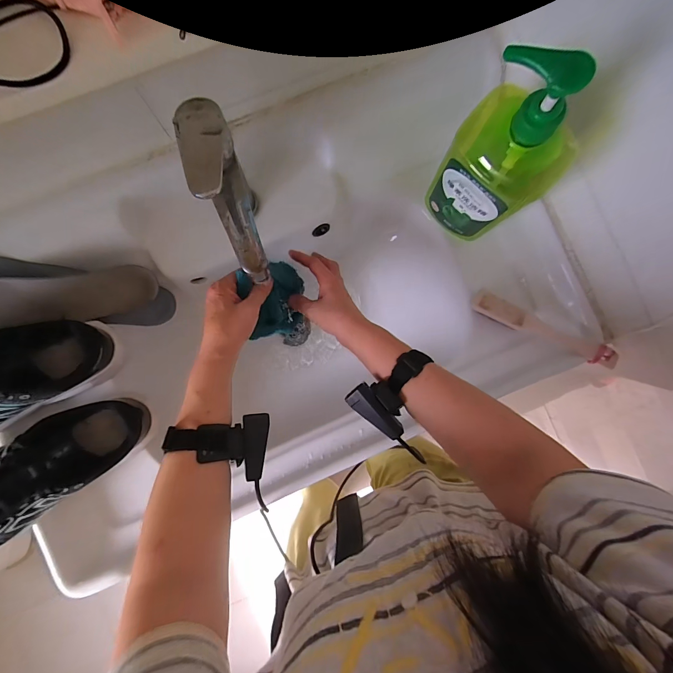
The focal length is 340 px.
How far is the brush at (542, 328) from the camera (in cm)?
48.7
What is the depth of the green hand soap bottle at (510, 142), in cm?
36.9
